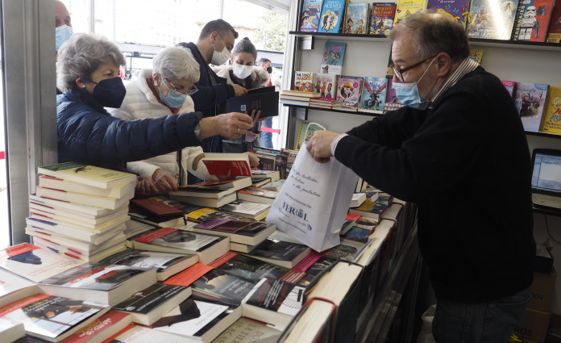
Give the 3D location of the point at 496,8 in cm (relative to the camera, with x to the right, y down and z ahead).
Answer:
(158, -119, 285)

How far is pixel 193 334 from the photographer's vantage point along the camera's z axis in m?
0.86

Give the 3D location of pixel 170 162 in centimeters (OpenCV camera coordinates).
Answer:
(-60, -5, 217)

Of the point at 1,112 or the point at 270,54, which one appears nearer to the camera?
the point at 1,112

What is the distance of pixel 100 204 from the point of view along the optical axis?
1197 mm

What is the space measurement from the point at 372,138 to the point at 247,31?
284 inches

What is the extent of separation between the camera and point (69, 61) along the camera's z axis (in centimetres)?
155

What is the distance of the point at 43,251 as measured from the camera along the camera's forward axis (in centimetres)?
126

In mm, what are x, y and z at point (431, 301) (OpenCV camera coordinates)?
(1323, 1135, 3461)

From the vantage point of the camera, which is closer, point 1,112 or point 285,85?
point 1,112

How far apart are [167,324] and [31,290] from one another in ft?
1.26

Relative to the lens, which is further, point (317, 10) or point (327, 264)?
point (317, 10)

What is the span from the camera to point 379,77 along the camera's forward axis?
11.3 feet

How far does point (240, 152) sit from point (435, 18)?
6.66 ft

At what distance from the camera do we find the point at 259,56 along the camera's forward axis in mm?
7188

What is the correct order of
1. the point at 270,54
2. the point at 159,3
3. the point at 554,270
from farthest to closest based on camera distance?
the point at 270,54, the point at 159,3, the point at 554,270

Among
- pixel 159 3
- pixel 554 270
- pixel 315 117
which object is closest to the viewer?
pixel 554 270

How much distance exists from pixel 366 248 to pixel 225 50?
2.29 meters

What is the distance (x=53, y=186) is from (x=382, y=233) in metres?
1.19

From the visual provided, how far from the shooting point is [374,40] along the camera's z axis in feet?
11.1

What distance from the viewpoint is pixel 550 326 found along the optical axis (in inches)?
123

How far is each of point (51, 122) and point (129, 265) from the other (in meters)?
0.65

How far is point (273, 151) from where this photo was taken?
2645 mm
